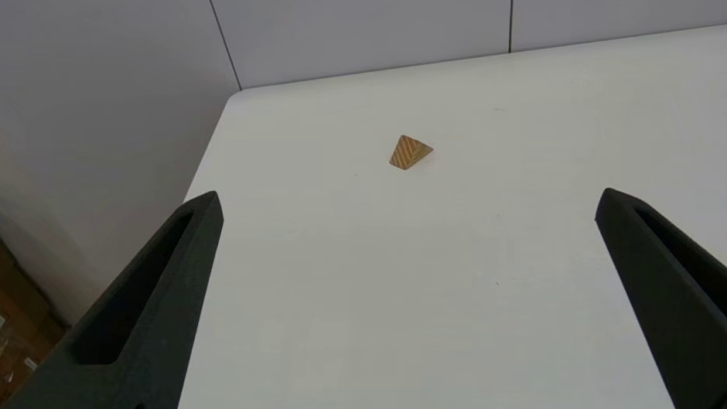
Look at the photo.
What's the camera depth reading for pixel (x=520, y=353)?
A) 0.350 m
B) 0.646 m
A
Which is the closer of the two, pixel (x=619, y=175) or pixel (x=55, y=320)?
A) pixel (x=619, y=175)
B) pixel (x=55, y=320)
A
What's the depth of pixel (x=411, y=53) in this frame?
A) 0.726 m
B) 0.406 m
A
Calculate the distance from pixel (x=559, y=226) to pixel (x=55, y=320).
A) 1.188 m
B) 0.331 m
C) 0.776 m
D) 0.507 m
A
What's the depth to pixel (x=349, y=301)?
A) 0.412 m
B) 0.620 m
A
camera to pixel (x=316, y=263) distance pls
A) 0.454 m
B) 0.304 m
A
